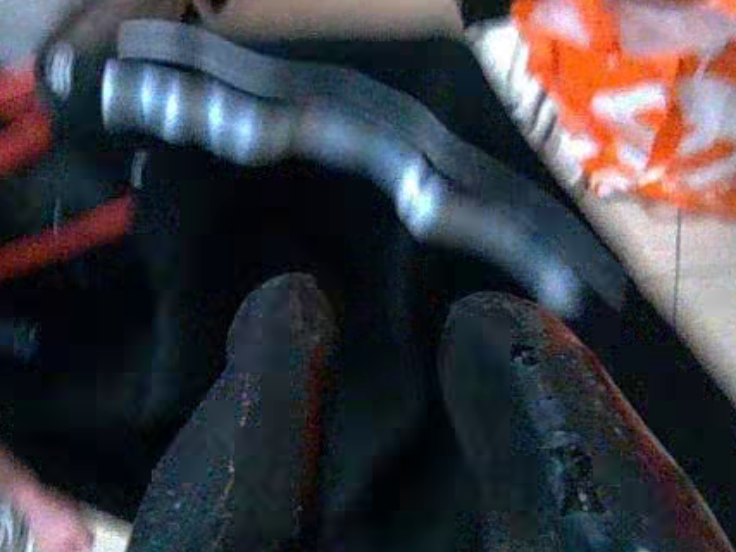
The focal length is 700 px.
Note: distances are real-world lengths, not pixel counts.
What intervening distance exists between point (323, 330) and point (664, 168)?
893 millimetres

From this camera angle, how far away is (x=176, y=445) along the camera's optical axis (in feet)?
0.218

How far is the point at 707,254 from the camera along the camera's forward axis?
903 millimetres

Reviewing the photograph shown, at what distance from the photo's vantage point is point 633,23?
0.889 meters

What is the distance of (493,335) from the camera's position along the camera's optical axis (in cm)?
8.3

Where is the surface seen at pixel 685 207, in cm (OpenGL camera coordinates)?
(42.5, 9.2, -94.8)

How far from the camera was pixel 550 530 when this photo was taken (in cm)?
6.3

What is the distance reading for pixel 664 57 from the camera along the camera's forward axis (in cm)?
77.3

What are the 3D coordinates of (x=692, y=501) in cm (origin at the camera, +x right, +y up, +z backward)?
(2.8, -1.9, -6.1)

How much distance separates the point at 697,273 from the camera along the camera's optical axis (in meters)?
0.895

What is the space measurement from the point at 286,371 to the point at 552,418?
2.7 cm

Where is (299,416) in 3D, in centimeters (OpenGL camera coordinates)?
(-0.7, -1.4, -6.8)

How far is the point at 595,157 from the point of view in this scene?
3.292 feet

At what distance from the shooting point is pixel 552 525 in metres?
0.063
